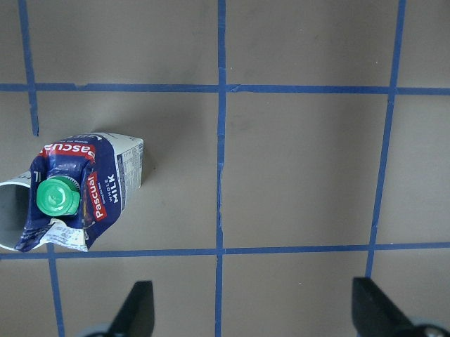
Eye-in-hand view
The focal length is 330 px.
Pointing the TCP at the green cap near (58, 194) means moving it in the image up.
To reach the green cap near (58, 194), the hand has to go left.
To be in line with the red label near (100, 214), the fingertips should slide 131mm left.
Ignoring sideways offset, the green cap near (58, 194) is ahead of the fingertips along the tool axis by 105mm.
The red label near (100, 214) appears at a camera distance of 306mm.
